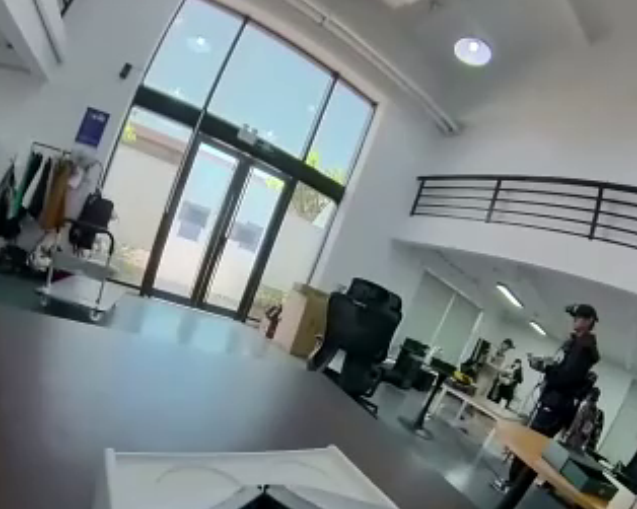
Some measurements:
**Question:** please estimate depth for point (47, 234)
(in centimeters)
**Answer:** 276.9 cm

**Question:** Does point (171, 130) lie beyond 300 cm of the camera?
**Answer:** yes

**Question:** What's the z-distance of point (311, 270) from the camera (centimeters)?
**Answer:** 560.2 cm

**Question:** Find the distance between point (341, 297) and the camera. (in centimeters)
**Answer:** 222.8 cm

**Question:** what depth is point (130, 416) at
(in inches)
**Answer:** 11.7 in

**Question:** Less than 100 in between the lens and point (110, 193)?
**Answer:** no

